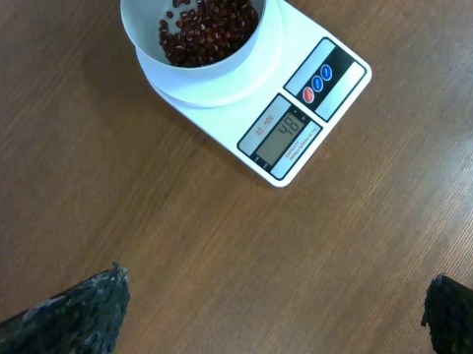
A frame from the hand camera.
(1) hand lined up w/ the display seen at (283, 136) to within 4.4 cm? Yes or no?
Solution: yes
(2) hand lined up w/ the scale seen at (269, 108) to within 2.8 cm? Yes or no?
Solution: yes
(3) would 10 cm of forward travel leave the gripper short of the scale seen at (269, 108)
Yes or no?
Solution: yes
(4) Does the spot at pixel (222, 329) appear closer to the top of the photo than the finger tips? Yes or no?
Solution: no
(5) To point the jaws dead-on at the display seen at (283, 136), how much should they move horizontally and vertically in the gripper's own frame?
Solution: right 0.1 cm; down 2.9 cm
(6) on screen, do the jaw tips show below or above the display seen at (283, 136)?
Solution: below
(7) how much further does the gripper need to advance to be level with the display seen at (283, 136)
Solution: about 22.7 cm
